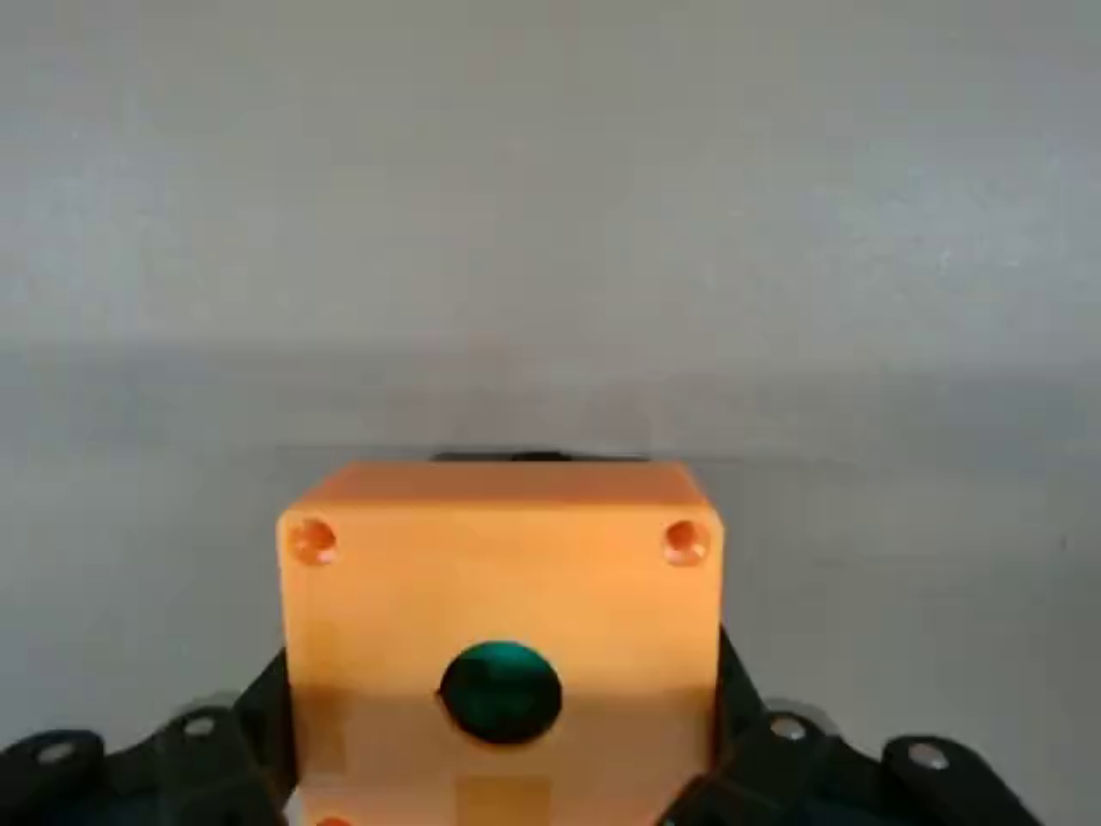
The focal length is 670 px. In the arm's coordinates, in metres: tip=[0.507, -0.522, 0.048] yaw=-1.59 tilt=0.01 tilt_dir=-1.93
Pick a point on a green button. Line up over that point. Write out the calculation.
Green button: at (499, 694)
Spot straight below the gripper: (518, 639)
Gap right in the image ≈ -0.001 m
Gap up in the image ≈ 0.006 m, after correcting for the viewing angle (in raw pixels, the point is below the landing spot)
Image right, in the arm's axes = (cos(yaw), sin(yaw)) = (cos(-1.59), sin(-1.59)) = (-0.019, -1.000)
Image up, in the arm's axes = (-sin(yaw), cos(yaw)) = (1.000, -0.019)
Move = gap right * image right + gap up * image up = -0.001 * (-0.019, -1.000) + 0.006 * (1.000, -0.019) = (0.006, 0.001) m
New position = tip + move = (0.507, -0.522) + (0.006, 0.001) = (0.513, -0.521) m
Length of the move = sqrt(0.006^2 + 0.001^2) = 0.006 m
Lined up to begin with (within 0.02 m)? 0.006 < 0.02, so yes
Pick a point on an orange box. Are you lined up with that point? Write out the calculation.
Orange box: at (499, 604)
Spot straight below the gripper: (518, 639)
Gap right in the image ≈ 0.000 m
Gap up in the image ≈ 0.024 m
Image right, in the arm's axes = (cos(yaw), sin(yaw)) = (cos(-1.59), sin(-1.59)) = (-0.019, -1.000)
Image up, in the arm's axes = (-sin(yaw), cos(yaw)) = (1.000, -0.019)
Move = gap right * image right + gap up * image up = 0.000 * (-0.019, -1.000) + 0.024 * (1.000, -0.019) = (0.024, 0.000) m
New position = tip + move = (0.507, -0.522) + (0.024, 0.000) = (0.531, -0.522) m
Length of the move = sqrt(0.024^2 + 0.000^2) = 0.024 m
Lined up (within 0.02 m)? 0.024 >= 0.02, so no
